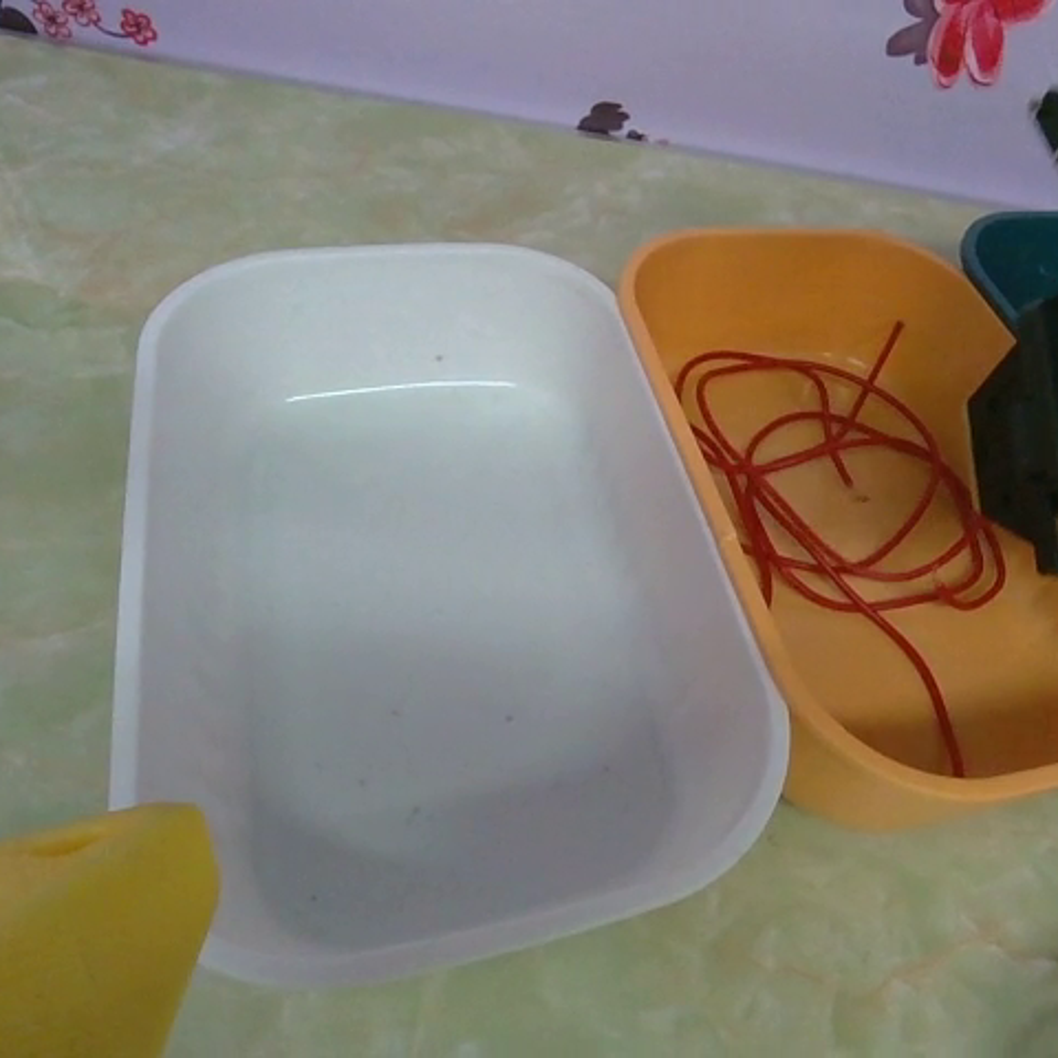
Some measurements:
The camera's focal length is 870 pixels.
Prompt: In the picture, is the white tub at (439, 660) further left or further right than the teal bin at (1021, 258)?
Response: left

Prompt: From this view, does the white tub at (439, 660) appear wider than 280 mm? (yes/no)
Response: No.

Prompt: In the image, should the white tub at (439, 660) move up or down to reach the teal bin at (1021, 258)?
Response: up

